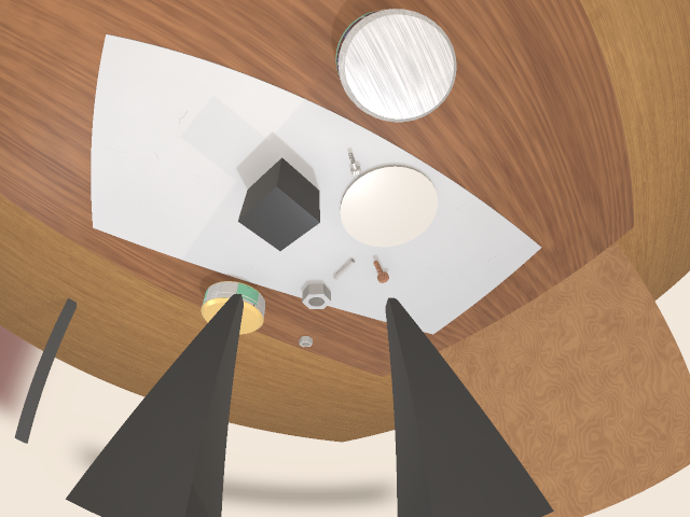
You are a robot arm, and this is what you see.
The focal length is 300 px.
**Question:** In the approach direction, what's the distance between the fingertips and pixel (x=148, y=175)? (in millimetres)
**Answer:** approximately 184 millimetres

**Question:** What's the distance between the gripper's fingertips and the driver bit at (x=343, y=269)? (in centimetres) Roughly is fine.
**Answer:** approximately 26 centimetres

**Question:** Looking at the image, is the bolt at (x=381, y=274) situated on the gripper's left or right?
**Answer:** right

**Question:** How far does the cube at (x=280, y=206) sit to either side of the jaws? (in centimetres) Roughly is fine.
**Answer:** left by 3 centimetres

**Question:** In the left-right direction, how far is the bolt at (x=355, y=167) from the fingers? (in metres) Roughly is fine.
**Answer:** right by 0.03 metres

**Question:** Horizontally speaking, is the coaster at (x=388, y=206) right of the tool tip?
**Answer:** yes

